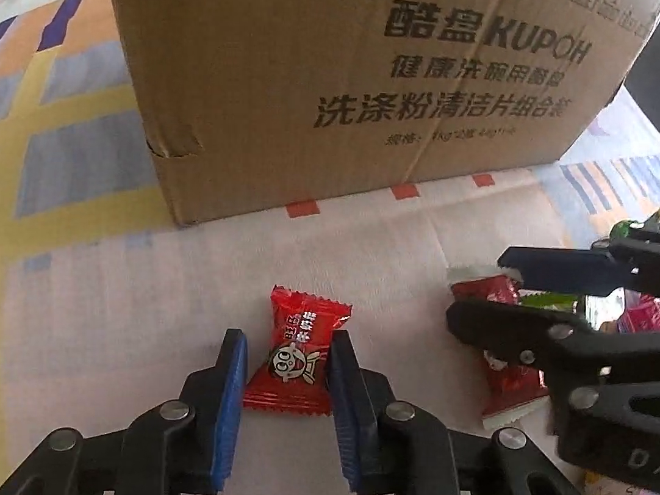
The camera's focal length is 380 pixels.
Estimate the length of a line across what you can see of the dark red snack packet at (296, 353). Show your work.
Real size ≈ 4.0 cm
Endpoints: (285, 411), (309, 294)
Size in the image = sqrt((309 - 285)^2 + (411 - 294)^2) = 119 px
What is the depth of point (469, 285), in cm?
13.7
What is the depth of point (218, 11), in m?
0.07
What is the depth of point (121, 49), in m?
0.22
